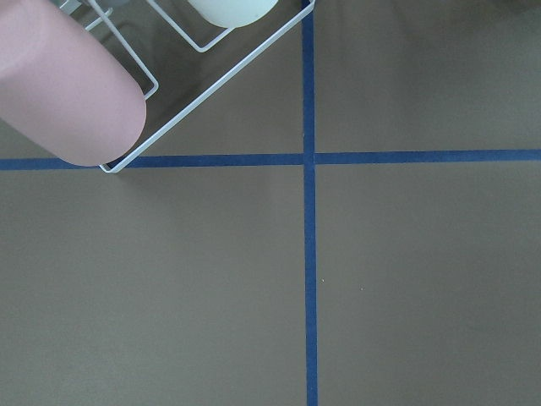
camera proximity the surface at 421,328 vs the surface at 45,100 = surface at 45,100
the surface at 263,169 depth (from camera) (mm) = 339
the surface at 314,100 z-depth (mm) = 336
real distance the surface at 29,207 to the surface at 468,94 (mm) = 391
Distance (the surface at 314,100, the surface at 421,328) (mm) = 220
